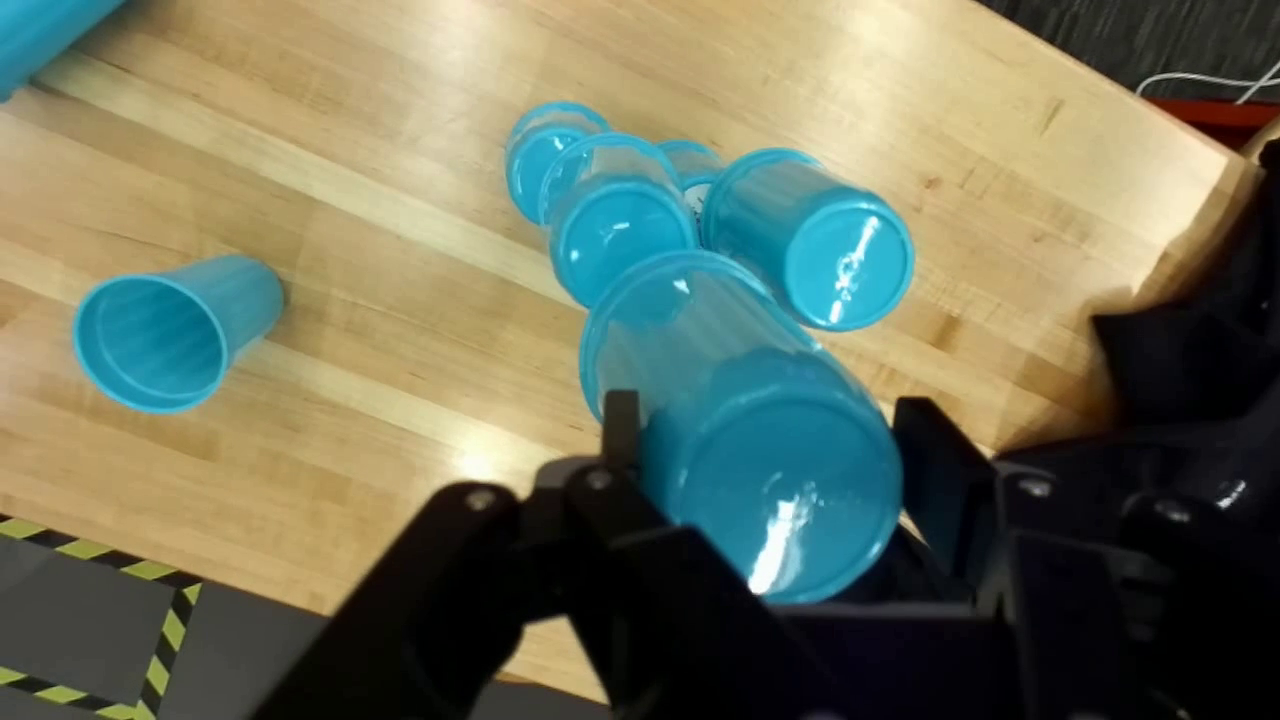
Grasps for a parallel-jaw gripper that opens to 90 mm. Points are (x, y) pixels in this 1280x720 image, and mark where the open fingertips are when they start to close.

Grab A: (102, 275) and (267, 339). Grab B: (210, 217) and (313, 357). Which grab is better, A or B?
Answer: A

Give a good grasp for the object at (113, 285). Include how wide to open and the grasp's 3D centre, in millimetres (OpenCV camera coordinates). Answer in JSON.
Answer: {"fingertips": [[127, 258], [227, 400]], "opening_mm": 90, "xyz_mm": [-254, -16, 404]}

